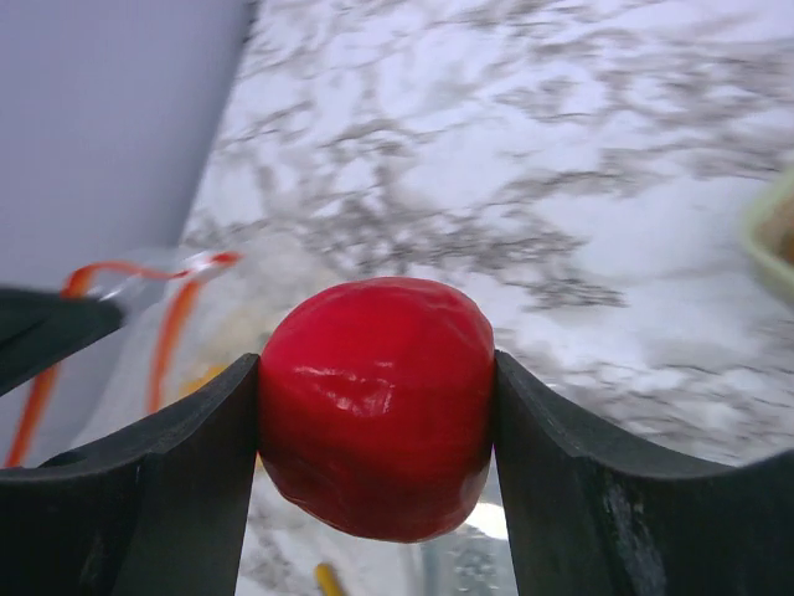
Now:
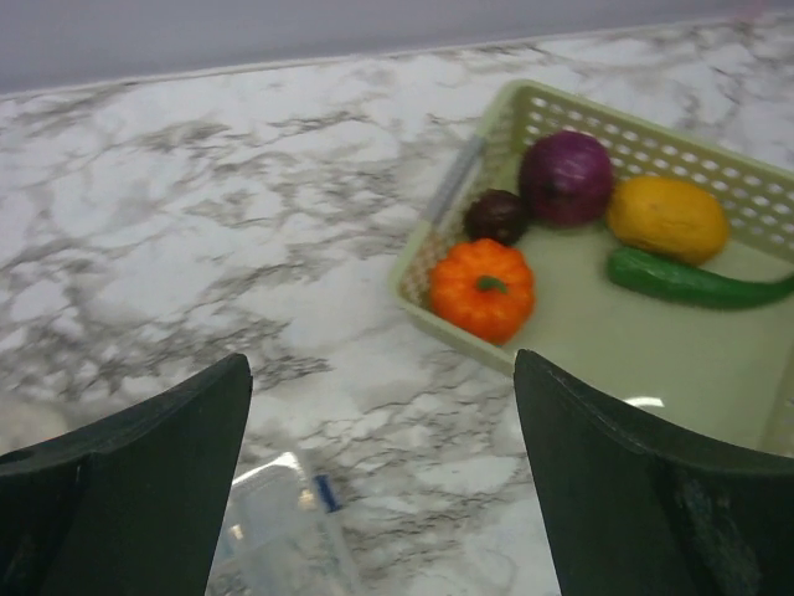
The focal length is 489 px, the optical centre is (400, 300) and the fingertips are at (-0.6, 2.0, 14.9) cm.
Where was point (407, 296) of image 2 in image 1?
[763, 240]
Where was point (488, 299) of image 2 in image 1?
out of view
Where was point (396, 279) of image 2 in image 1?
[753, 216]
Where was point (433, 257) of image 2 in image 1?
out of view
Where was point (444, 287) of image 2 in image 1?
out of view
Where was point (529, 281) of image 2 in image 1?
out of view
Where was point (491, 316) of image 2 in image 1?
out of view
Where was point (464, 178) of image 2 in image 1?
out of view
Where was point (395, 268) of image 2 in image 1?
[756, 201]
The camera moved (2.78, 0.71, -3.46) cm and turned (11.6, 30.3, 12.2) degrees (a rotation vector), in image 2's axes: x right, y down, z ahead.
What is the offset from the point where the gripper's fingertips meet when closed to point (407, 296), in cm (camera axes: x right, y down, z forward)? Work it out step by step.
Match in image 1: (763, 240)
Lens distortion: small, but the point shifts too little to triangulate reliably
Depth by eye ≈ 35.1 cm
Right of the camera = (x - centre x) * depth / focal length = (407 - 400) * 35.1 / 489 = 0.5 cm
Down from the camera = (y - centre y) * depth / focal length = (296 - 300) * 35.1 / 489 = -0.3 cm
From the fingertips = (right, down, depth) - fingertips = (0.5, -0.3, 35.1) - (-0.6, 2.0, 14.9) = (1.1, -2.3, 20.2) cm
Between the fingers? no
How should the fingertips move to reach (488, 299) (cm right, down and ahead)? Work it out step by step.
Match in image 1: out of view, so can't triangulate
Depth by eye ≈ 35.0 cm
Right of the camera = (x - centre x) * depth / focal length = (488 - 400) * 35.0 / 489 = 6.3 cm
Down from the camera = (y - centre y) * depth / focal length = (299 - 300) * 35.0 / 489 = -0.1 cm
From the fingertips = (right, down, depth) - fingertips = (6.3, -0.1, 35.0) - (-0.6, 2.0, 14.9) = (6.9, -2.1, 20.1) cm
Between the fingers? no
